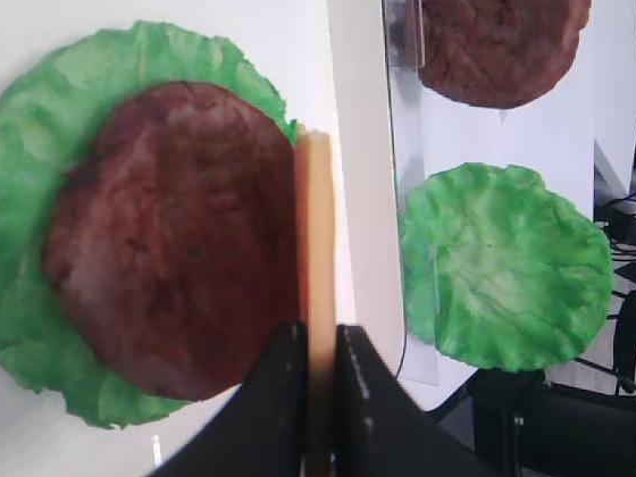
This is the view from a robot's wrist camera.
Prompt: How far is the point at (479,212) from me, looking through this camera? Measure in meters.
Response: The estimated depth of the point at (479,212) from the camera is 0.289 meters.

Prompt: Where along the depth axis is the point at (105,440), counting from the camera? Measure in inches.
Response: Looking through the camera, the point at (105,440) is about 7.1 inches away.

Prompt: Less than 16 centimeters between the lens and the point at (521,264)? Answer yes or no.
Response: no

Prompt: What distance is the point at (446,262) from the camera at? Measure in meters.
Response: Measured from the camera, the point at (446,262) is 0.304 meters away.

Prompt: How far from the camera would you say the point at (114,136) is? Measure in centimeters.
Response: Looking through the camera, the point at (114,136) is about 13.3 centimeters away.

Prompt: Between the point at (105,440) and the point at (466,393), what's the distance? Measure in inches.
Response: From the point at (105,440) to the point at (466,393) it is 11.8 inches.

